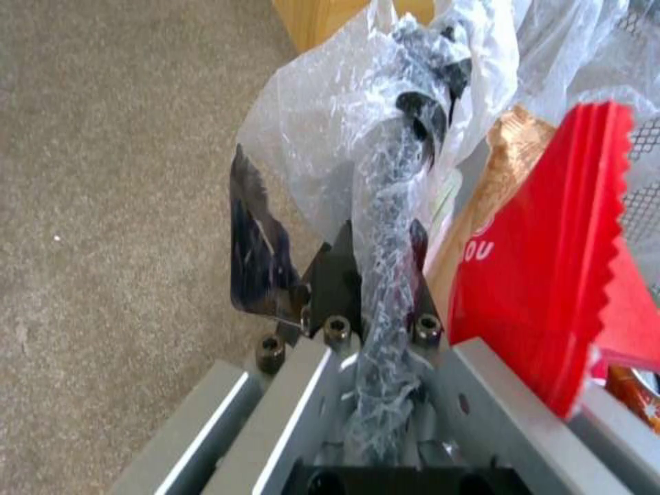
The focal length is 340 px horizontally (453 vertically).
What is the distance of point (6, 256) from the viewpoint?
1.107 ft

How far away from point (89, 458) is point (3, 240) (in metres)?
0.20

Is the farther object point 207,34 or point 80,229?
point 207,34

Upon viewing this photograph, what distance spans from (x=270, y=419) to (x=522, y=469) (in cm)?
5.1

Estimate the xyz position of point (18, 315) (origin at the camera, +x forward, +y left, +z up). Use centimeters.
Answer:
(32.1, 30.3, -4.9)

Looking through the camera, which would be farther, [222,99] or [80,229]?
[222,99]

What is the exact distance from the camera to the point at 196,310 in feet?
1.18

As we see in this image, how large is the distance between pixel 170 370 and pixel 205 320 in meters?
0.05

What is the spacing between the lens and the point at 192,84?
0.46 metres

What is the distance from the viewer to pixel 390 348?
0.10m

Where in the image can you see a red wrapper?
(550, 275)

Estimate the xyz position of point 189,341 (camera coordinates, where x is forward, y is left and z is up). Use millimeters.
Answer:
(348, 147, -72)

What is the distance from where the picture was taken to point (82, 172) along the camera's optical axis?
1.256 ft

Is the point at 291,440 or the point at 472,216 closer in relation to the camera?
the point at 291,440

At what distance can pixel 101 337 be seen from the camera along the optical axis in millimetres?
330

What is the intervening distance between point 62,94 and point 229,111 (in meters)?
0.20

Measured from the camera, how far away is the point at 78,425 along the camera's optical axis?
30.2 centimetres

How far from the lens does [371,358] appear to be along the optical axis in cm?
10.0
